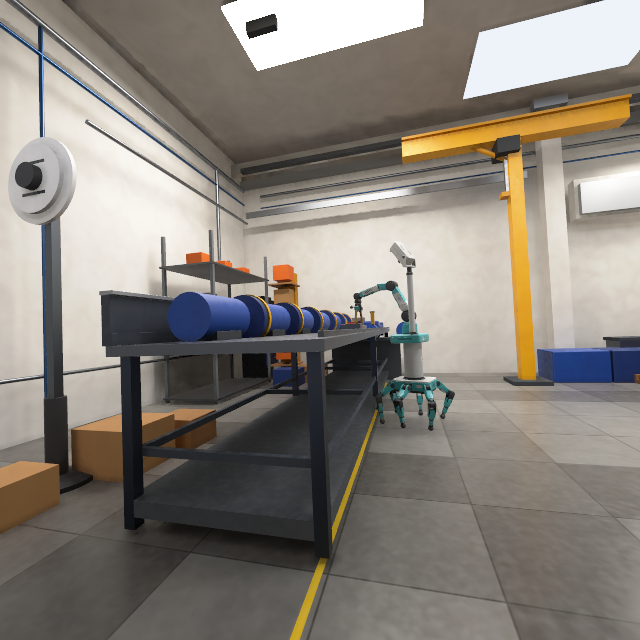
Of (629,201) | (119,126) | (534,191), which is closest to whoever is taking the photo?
(119,126)

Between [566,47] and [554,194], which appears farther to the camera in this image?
[554,194]

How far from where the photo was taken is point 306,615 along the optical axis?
1.027 metres

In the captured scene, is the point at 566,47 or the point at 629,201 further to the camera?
the point at 629,201

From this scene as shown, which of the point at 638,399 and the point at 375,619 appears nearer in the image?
the point at 375,619

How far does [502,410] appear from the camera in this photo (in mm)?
3323

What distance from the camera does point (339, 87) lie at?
4920mm

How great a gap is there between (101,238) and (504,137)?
563.0cm

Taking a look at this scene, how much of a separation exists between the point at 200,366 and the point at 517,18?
6.499m

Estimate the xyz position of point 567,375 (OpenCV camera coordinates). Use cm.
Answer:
(354.4, 79.5, 460.9)

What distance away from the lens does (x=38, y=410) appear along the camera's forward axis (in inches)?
120.94

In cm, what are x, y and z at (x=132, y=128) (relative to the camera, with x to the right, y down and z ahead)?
(-252.5, -257.9, 433.5)

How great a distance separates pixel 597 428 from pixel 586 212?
414.2cm

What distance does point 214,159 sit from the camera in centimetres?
623.3

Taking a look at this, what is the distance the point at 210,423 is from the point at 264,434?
69.3 cm

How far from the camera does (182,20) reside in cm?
376.8

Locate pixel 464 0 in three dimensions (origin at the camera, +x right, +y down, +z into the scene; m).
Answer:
(1.651, -3.651, 3.678)

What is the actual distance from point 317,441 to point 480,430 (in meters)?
2.058

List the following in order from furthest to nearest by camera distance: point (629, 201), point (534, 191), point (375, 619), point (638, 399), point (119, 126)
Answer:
point (534, 191) > point (629, 201) > point (119, 126) > point (638, 399) > point (375, 619)

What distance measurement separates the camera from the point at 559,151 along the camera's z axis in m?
5.190

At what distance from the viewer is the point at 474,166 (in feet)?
19.673

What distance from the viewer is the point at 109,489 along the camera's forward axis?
1.957m

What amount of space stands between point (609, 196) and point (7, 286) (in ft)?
25.858
